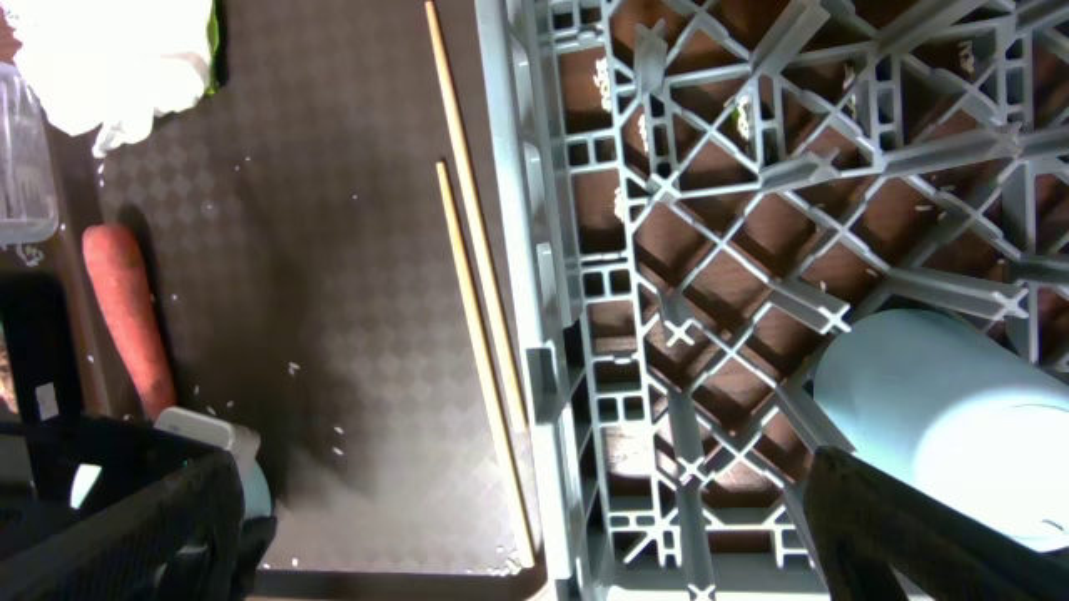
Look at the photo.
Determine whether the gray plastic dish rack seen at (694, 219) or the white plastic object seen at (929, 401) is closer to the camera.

the white plastic object

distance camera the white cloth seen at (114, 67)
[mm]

294 mm

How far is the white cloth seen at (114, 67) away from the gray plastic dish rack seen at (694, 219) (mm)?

321 mm

